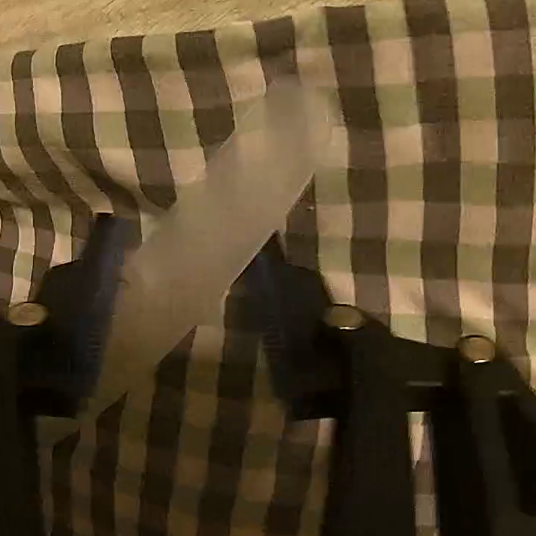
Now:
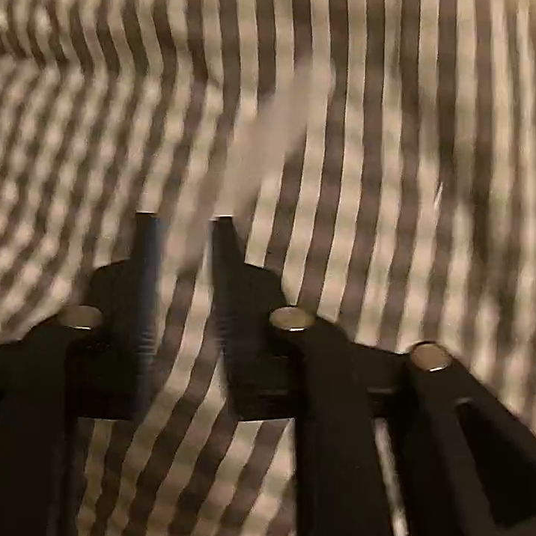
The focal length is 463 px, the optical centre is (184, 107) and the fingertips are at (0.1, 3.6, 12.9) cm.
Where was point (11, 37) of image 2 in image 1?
out of view
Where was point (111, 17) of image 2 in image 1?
[6, 140]
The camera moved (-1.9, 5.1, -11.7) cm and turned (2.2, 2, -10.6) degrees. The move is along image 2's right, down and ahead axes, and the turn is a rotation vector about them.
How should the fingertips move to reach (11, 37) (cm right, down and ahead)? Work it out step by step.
Match in image 1: out of view, so can't triangulate
Depth ≈ 27.3 cm
Right of the camera ≈ -10.8 cm
Down from the camera ≈ -4.4 cm
From the fingertips = (right, down, depth) − fingertips = (-10.8, -4.4, 27.3) − (0.1, 3.6, 12.9) = (-10.9, -8.0, 14.4) cm
Would closing now pinch that exact spot? no
